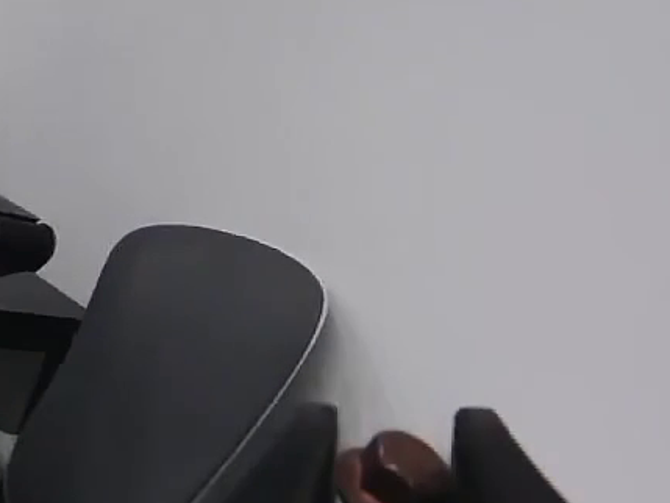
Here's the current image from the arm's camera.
(1) In this picture, how far from the camera is the spot at pixel <16, 103> (inches)? No need to be exact.
Solution: Looking through the camera, the spot at pixel <16, 103> is about 63in away.
(2) I'd like the distance from the camera to the spot at pixel <81, 392>. Report lengths in inches. No need to be exact.
Solution: Seen from the camera, the spot at pixel <81, 392> lies at a depth of 46in.
(3) Judging from the image, how far is the spot at pixel <163, 466> from the reddish bolt at <397, 480> (inches)? No need to be exact.
Solution: A straight line from the spot at pixel <163, 466> to the reddish bolt at <397, 480> would be 37in long.
(4) Estimate the true distance between the spot at pixel <108, 119> and the spot at pixel <16, 103>. Report lengths in inches. No need to be exact.
Solution: The segment joining the spot at pixel <108, 119> and the spot at pixel <16, 103> has a length of 13in.
(5) does the camera sit more than 6.3in from the reddish bolt at <397, 480>
Write 1 for yes and 0 for no.
Solution: 0
(6) I want to know how far the spot at pixel <163, 466> is from the camera. Report lengths in inches. No need to be exact.
Solution: The distance from the camera to the spot at pixel <163, 466> is 40in.
